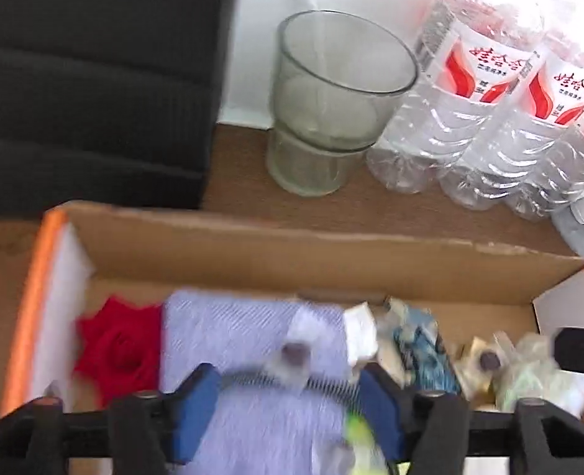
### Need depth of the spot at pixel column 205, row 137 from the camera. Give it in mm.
220

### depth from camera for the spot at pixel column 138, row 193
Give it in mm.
255

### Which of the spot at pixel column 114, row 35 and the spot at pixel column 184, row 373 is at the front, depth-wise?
spot at pixel column 114, row 35

